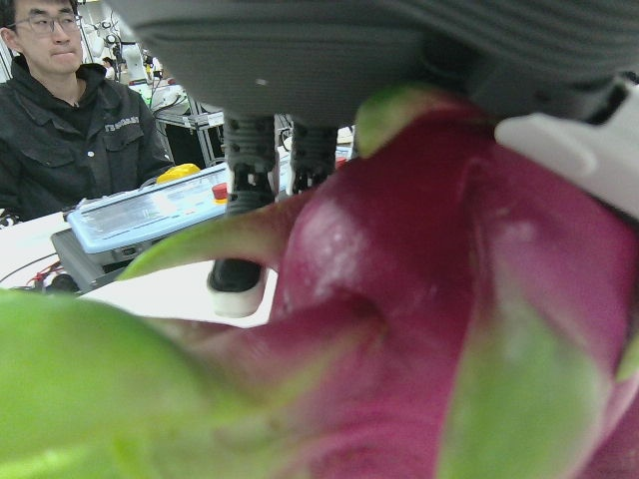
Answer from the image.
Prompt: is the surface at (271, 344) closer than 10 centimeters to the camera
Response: Yes.

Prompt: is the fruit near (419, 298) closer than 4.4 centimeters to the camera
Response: No.

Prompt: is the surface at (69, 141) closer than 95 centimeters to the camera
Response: No.

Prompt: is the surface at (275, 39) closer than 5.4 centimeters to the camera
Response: No.

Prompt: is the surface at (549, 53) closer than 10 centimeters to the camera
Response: Yes.

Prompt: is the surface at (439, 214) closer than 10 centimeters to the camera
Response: Yes.

